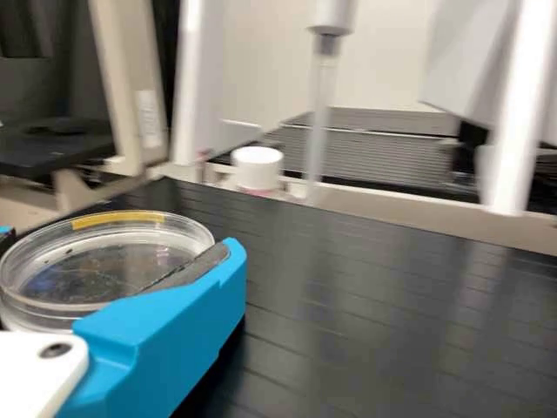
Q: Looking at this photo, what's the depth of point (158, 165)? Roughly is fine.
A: Somewhere near 17 in.
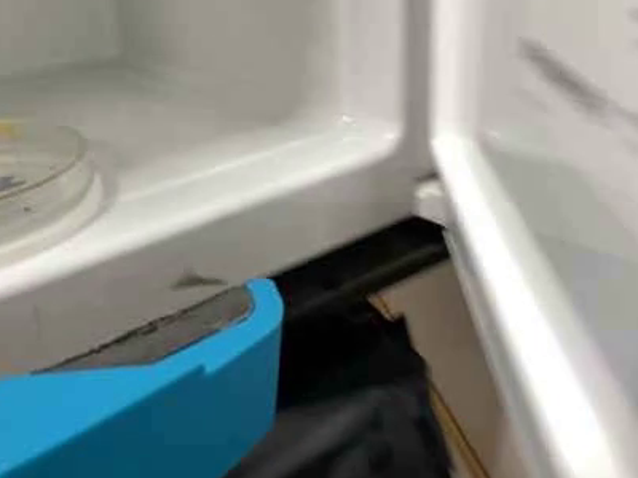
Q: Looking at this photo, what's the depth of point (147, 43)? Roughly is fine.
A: Somewhere near 17 in.
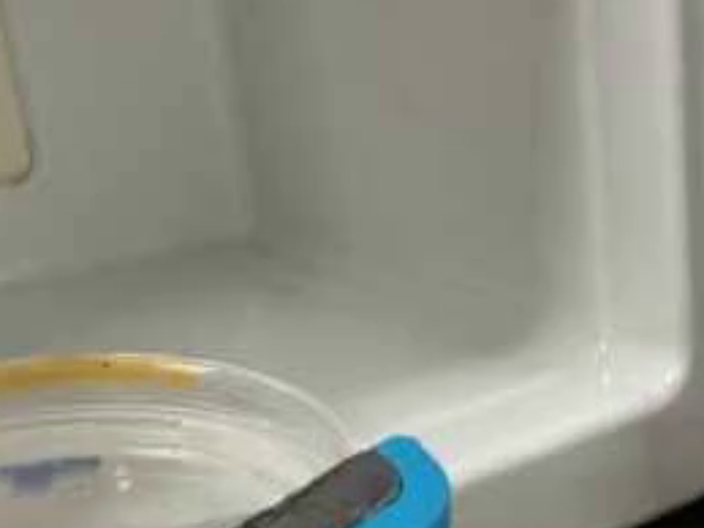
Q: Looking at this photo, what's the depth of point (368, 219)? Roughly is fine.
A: Somewhere near 17 in.
